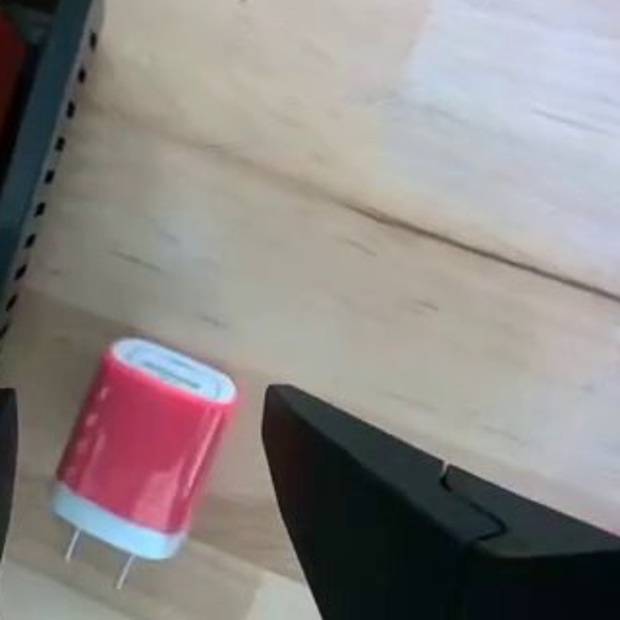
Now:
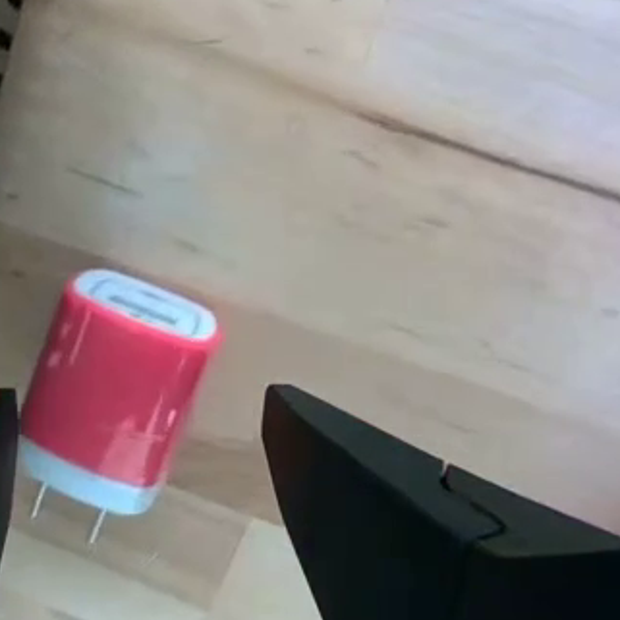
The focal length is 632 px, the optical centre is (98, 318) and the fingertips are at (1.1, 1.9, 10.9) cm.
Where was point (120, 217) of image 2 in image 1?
[153, 293]
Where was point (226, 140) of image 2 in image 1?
[245, 229]
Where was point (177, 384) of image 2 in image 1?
[200, 441]
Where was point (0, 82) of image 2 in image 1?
[53, 176]
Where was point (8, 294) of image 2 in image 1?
[51, 358]
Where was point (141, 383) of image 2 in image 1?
[168, 439]
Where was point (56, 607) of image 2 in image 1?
out of view
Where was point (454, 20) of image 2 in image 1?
[437, 135]
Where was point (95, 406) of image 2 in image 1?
[127, 459]
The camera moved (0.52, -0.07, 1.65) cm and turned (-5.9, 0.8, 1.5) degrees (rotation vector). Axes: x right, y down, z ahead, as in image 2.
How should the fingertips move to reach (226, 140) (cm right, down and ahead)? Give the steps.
In image 1: (245, 229)
Lens distortion: small
With the camera's turn undone = (245, 229) rotated by (5.9, -0.8, -1.5) degrees = (235, 158)
Disparity in y = 158 − 140 = 18 px
Pixels from centre = 158 − 318 = -160 px
Depth = (focal length × move down − pixels from centre × move ahead) / disparity = (632 × (-0.07) − (-160) × 1.65) / 18 = (-44.24 − (-264)) / 18 = 219.76 / 18 = 12.2 cm
Right of the camera = (x − centre x) × depth / focal length = (226 − 98) × 12.2 / 632 = 2.5 cm
Down from the camera = (y − centre y) × depth / focal length = (140 − 318) × 12.2 / 632 = -3.4 cm
From the fingertips = (right, down, depth) − fingertips = (2.5, -3.4, 12.2) − (1.1, 1.9, 10.9) = (1.4, -5.3, 1.3) cm
Between the fingers? no
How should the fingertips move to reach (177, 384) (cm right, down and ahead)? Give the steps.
In image 1: (200, 441)
Lens distortion: small
With the camera's turn undone = (200, 441) rotated by (5.9, -0.8, -1.5) degrees = (192, 372)
Disparity in x = 192 − 177 = 15 px
Pixels from centre = 192 − 98 = 94 px
Depth = (focal length × move right − pixels from centre × move ahead) / disparity = (632 × 0.52 − 94 × 1.65) / 15 = (328.64 − 155.1) / 15 = 173.54 / 15 = 11.6 cm
Right of the camera = (x − centre x) × depth / focal length = (177 − 98) × 11.6 / 632 = 1.4 cm
Down from the camera = (y − centre y) × depth / focal length = (384 − 318) × 11.6 / 632 = 1.2 cm
From the fingertips = (right, down, depth) − fingertips = (1.4, 1.2, 11.6) − (1.1, 1.9, 10.9) = (0.3, -0.7, 0.7) cm
Between the fingers? maybe
